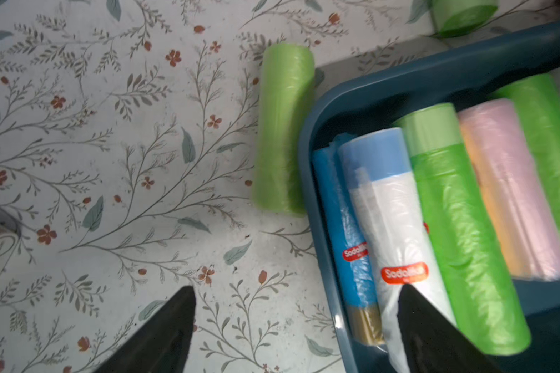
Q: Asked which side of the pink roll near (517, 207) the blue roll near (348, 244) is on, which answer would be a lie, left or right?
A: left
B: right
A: B: right
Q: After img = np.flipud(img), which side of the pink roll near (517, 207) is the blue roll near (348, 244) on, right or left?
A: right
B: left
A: B: left
